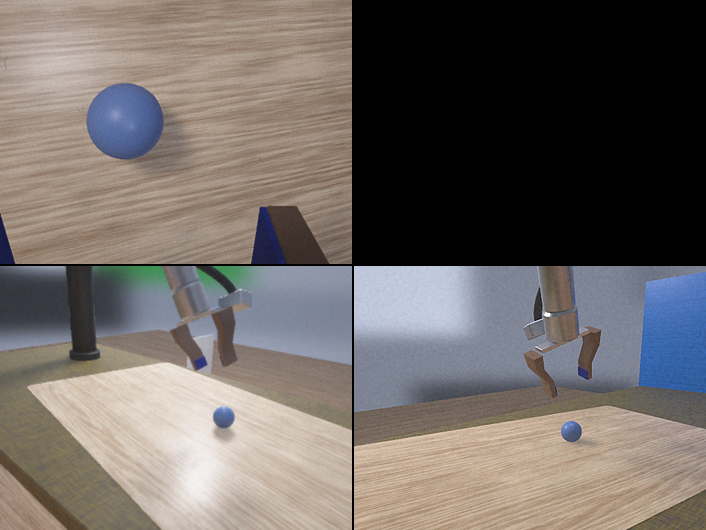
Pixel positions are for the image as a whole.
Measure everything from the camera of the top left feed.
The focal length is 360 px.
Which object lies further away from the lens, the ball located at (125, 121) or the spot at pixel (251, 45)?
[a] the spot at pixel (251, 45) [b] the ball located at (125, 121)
[a]
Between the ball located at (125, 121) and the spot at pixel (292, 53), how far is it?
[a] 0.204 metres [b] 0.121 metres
[b]
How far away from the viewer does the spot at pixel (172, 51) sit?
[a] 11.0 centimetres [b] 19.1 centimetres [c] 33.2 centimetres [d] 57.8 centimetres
[b]
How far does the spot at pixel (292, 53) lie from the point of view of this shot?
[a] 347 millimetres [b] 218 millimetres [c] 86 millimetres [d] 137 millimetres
[b]
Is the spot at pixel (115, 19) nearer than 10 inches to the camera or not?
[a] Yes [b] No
[a]
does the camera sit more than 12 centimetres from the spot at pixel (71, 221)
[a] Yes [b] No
[a]
